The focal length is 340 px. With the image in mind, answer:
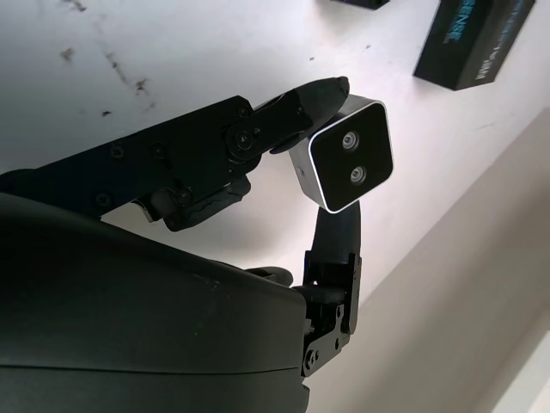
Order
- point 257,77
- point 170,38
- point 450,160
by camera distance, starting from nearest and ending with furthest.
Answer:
point 170,38, point 257,77, point 450,160

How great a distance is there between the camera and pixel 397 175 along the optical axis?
15.87 inches

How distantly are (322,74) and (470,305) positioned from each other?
814 mm

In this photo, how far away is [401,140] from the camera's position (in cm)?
35.3

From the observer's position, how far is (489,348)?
30.10 inches

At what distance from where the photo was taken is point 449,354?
30.59 inches

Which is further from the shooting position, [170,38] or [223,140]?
[170,38]

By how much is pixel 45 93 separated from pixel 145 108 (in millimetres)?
39

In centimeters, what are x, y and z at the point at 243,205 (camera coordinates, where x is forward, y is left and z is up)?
(23.6, 2.7, 0.1)

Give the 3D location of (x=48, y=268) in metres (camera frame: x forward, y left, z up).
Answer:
(0.048, 0.033, -0.009)

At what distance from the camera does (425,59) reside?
0.274 m

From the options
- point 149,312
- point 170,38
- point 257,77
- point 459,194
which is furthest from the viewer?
point 459,194

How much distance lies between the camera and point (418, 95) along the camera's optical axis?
32.2cm

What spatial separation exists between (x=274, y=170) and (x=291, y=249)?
108 mm

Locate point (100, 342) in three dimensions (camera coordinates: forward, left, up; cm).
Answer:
(5.3, 2.9, -2.1)

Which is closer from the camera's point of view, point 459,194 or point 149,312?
point 149,312

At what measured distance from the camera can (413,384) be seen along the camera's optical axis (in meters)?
0.763

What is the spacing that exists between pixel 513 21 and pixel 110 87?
0.310 metres

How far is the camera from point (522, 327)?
0.770 metres

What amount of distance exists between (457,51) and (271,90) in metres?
0.162

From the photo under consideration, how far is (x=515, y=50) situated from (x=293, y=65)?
0.390m

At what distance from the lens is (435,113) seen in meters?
0.373

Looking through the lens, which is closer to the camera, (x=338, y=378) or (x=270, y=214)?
(x=270, y=214)
